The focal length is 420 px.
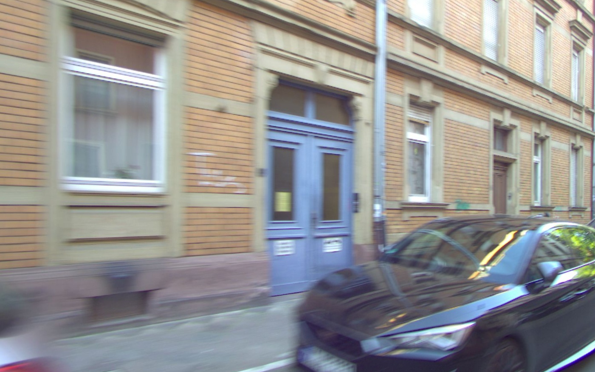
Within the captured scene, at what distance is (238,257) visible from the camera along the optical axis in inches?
232

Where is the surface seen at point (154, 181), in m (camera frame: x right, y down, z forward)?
(-1.83, -0.06, 5.52)

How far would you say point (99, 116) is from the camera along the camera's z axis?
548cm

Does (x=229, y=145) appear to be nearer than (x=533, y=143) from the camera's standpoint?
Yes

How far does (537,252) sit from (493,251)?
198cm

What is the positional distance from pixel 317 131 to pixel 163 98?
2.61 meters

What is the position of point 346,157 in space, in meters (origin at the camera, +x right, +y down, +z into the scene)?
(0.91, -0.50, 7.70)

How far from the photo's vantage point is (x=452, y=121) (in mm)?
9347

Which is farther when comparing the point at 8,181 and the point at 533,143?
the point at 533,143

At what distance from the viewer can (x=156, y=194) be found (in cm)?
537

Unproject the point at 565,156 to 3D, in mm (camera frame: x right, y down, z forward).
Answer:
(8772, -941, 13410)

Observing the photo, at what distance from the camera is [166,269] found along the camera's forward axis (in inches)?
207

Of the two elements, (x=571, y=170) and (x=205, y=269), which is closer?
(x=205, y=269)

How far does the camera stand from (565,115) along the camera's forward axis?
12984 mm

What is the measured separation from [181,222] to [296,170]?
2.19 metres

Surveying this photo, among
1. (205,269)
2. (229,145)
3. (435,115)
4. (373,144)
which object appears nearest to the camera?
(205,269)

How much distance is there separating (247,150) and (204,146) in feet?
2.14

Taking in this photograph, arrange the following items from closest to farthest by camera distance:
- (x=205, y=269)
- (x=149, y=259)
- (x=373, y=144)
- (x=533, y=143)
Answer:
(x=149, y=259)
(x=205, y=269)
(x=373, y=144)
(x=533, y=143)

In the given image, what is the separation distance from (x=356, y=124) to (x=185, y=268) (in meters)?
4.06

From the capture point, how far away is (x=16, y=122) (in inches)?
178

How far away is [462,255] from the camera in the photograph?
16.6ft

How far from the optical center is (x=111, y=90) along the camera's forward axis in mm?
5646

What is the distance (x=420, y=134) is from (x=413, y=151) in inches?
15.0
